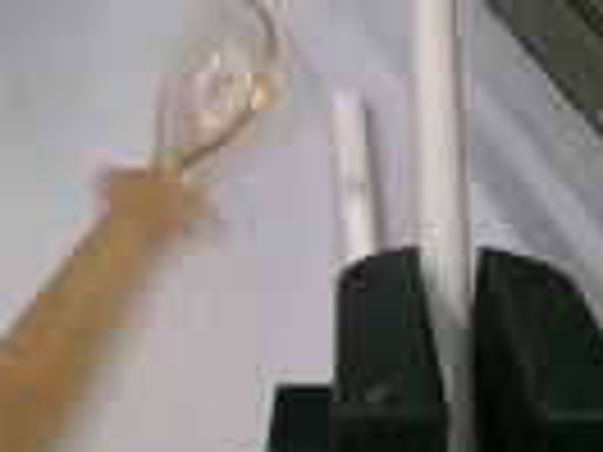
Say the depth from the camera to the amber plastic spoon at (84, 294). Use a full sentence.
The amber plastic spoon at (84, 294) lies at roughly 21 cm from the camera.
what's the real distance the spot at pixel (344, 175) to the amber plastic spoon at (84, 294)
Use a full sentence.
Taking depth into account, the spot at pixel (344, 175) and the amber plastic spoon at (84, 294) are 6 cm apart.
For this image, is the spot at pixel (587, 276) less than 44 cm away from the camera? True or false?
true
